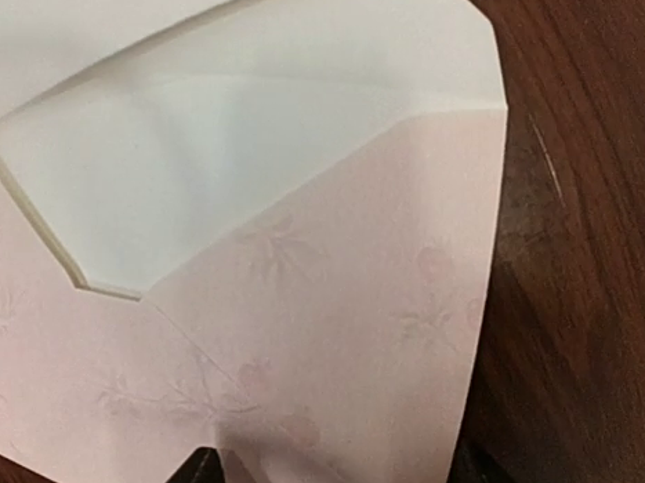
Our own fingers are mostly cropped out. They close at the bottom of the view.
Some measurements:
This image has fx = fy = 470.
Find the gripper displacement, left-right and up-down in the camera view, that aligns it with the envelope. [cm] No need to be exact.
3 cm to the left and 5 cm up.
